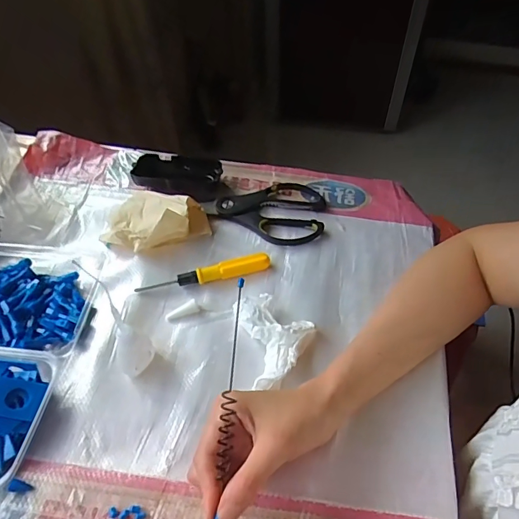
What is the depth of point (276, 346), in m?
0.417
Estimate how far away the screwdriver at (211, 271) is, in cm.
47.3
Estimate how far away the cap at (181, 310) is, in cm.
44.9
